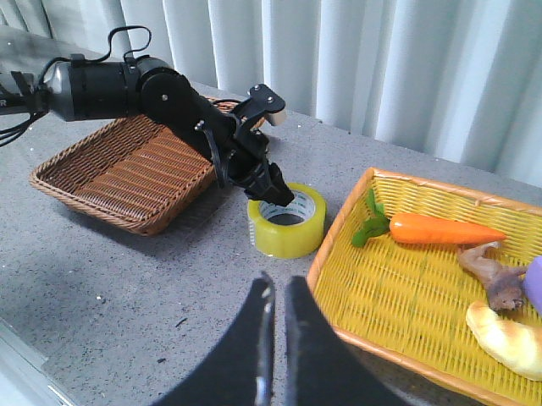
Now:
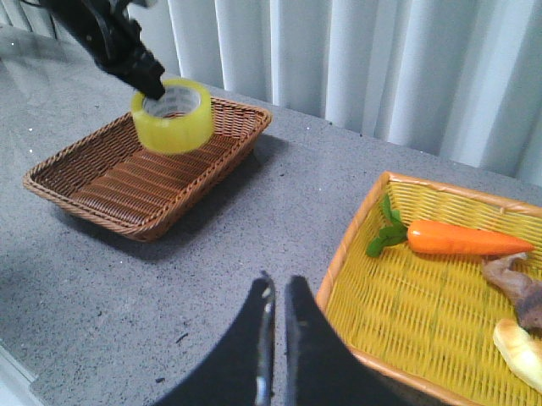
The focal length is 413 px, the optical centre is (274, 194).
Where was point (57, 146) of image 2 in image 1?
[57, 145]
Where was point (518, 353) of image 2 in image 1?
[487, 332]
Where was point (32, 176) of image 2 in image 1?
[38, 174]
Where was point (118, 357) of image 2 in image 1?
[122, 340]
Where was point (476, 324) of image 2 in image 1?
[451, 306]
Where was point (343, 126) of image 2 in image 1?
[332, 124]
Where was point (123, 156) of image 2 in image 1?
[123, 154]
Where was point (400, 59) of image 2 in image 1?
[385, 61]
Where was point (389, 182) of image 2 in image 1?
[374, 177]
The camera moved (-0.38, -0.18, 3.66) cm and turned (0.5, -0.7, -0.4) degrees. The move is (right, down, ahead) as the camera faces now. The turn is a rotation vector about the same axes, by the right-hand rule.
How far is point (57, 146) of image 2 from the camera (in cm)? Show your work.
In image 1: (57, 145)
Lens distortion: small
With the camera's turn undone = (57, 145) rotated by (-0.5, 0.7, 0.4) degrees = (64, 147)
Parallax in x = 64 - 57 = 7 px, too small to triangulate
Estimated depth: about 77.8 cm
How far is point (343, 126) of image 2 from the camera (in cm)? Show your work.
In image 1: (332, 124)
Lens distortion: small
With the camera's turn undone = (332, 124) rotated by (-0.5, 0.7, 0.4) degrees = (338, 128)
Parallax in x = 338 - 343 = -5 px, too small to triangulate
Estimated depth: about 82.5 cm
